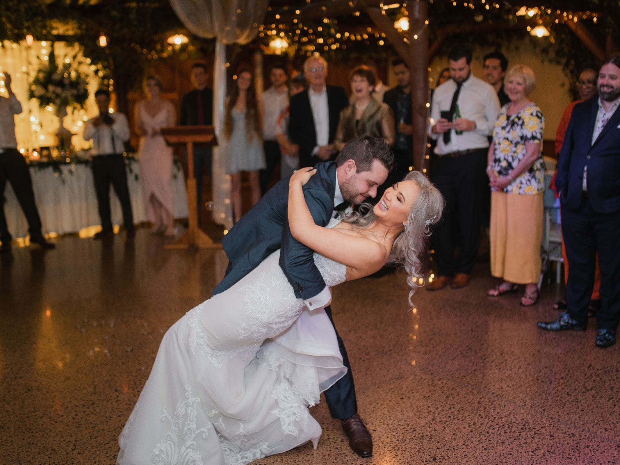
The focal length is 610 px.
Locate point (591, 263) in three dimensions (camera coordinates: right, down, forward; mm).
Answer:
(1664, 182, 3505)

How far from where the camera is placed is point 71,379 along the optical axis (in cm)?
315

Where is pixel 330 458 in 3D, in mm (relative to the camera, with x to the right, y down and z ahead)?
(82, 875, 2359)

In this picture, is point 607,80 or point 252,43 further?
point 252,43

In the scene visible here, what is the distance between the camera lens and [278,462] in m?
2.35

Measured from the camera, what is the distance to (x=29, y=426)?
2.68 m

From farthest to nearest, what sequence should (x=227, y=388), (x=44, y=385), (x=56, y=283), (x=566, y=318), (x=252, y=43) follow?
(x=252, y=43), (x=56, y=283), (x=566, y=318), (x=44, y=385), (x=227, y=388)

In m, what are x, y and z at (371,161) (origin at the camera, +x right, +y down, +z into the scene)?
(0.21, -0.24, 2.01)

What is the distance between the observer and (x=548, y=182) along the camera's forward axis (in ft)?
15.3

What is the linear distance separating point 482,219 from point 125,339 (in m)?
3.01

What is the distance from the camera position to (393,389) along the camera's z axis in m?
2.92

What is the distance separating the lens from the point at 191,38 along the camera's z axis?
26.0 ft

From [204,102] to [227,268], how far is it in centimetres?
483

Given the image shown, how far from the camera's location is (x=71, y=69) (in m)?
7.40

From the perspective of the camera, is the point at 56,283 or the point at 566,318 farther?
the point at 56,283

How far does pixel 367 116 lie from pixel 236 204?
2384 millimetres

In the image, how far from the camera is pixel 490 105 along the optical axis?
4.36 m

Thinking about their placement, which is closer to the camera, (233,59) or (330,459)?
(330,459)

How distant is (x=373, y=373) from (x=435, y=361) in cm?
37

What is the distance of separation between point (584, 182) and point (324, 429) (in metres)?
2.04

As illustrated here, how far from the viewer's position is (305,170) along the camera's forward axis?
2131 millimetres

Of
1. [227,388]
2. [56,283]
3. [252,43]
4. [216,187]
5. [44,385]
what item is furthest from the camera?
[252,43]

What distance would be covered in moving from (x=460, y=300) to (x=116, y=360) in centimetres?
233
